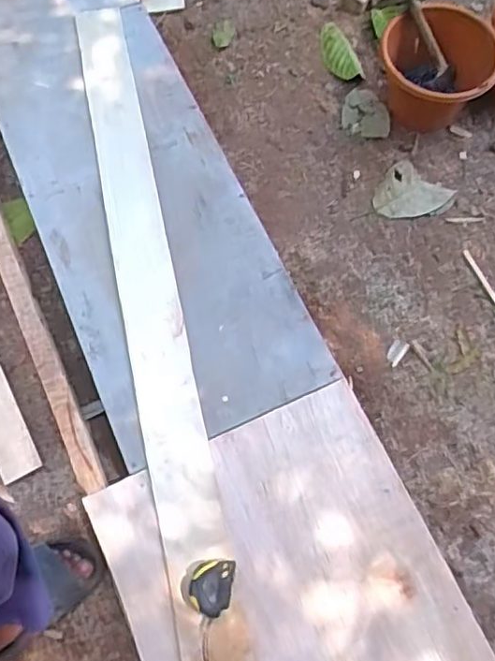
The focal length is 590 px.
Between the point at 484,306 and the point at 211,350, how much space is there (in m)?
0.555

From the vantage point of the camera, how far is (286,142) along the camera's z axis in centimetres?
132.7

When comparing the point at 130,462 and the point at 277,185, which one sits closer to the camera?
the point at 130,462

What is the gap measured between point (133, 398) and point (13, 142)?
0.631 m

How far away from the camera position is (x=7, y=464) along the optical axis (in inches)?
41.05

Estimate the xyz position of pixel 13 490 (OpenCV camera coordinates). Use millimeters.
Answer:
(-413, 282, 1051)

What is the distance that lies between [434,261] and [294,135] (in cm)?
43.0

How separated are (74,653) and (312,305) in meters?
0.730

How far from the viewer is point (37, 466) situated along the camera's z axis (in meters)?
1.044

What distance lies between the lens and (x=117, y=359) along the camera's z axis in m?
1.054

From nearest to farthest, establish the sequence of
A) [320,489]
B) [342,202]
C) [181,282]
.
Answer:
[320,489], [181,282], [342,202]

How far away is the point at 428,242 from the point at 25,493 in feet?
3.001

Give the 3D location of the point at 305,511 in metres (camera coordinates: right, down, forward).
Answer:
(0.094, 0.294, 0.960)

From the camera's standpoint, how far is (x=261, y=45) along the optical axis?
4.656 feet

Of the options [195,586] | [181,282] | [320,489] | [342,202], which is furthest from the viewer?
[342,202]

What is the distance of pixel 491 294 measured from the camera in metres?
1.188

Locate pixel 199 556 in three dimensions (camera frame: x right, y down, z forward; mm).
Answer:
(-75, 355, 933)

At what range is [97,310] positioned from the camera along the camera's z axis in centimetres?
108.0

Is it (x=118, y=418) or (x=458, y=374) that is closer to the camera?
(x=118, y=418)

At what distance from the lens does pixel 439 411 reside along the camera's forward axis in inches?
43.43

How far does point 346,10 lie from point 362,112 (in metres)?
0.321

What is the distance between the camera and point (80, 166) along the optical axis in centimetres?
119.9
